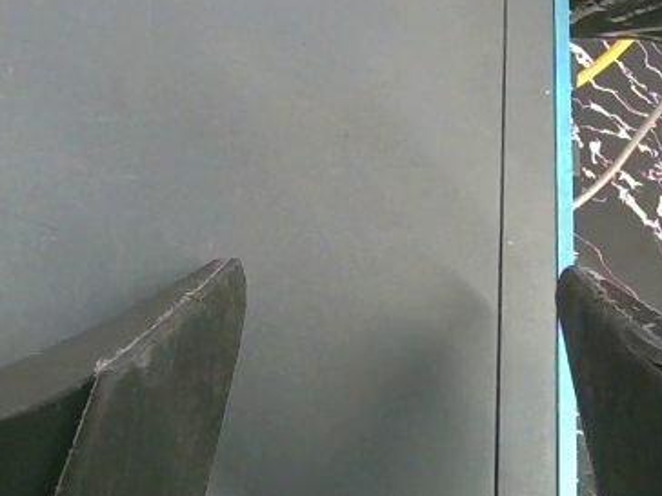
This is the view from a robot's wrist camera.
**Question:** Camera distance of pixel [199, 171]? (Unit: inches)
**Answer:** Looks like 6.6 in.

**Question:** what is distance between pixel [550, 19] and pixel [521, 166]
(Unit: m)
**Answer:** Best guess: 0.050 m.

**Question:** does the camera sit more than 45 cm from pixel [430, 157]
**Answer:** No

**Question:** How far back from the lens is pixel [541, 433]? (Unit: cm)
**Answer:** About 16.8 cm.

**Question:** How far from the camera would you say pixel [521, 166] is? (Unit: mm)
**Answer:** Approximately 185 mm.

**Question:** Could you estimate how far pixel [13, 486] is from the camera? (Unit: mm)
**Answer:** That's 70 mm.

